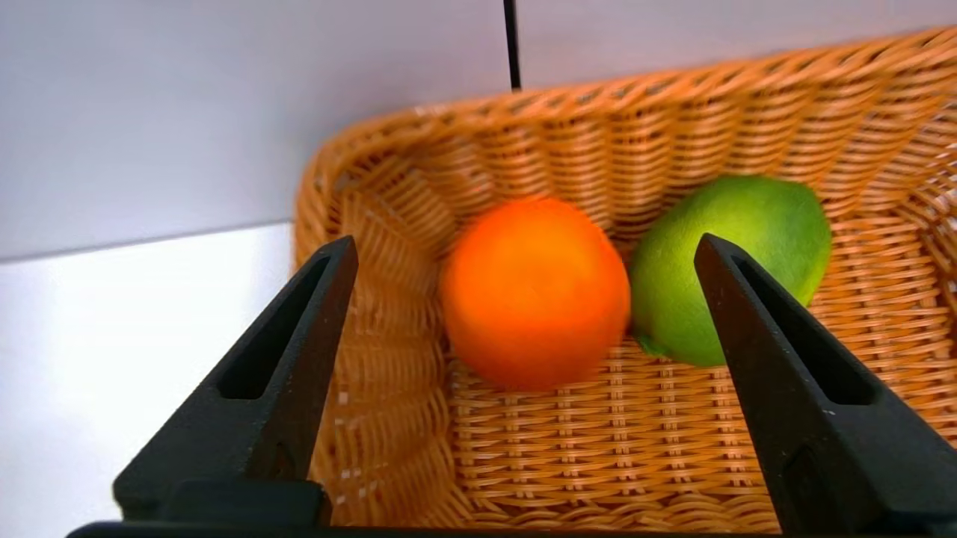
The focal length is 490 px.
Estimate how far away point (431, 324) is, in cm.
22.6
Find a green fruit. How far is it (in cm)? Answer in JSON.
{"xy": [759, 210], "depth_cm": 16.8}
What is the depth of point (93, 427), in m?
0.258
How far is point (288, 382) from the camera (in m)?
0.077
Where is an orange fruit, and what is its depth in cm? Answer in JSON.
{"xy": [536, 297], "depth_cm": 16.1}
